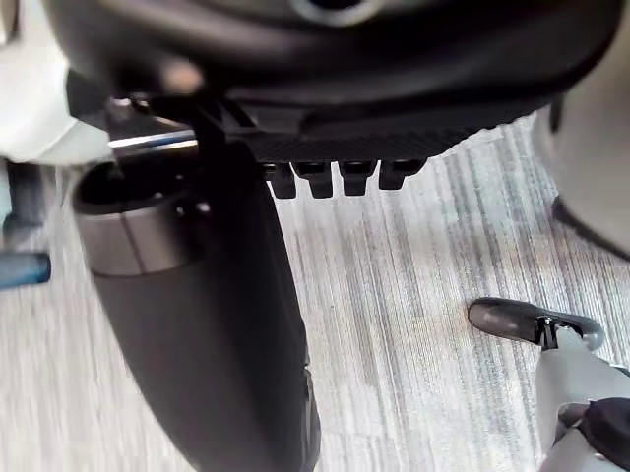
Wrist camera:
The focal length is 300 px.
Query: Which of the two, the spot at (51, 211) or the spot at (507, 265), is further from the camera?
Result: the spot at (51, 211)
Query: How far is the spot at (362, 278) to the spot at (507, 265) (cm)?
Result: 25.9 centimeters
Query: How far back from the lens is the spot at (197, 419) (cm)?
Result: 5.3 centimeters
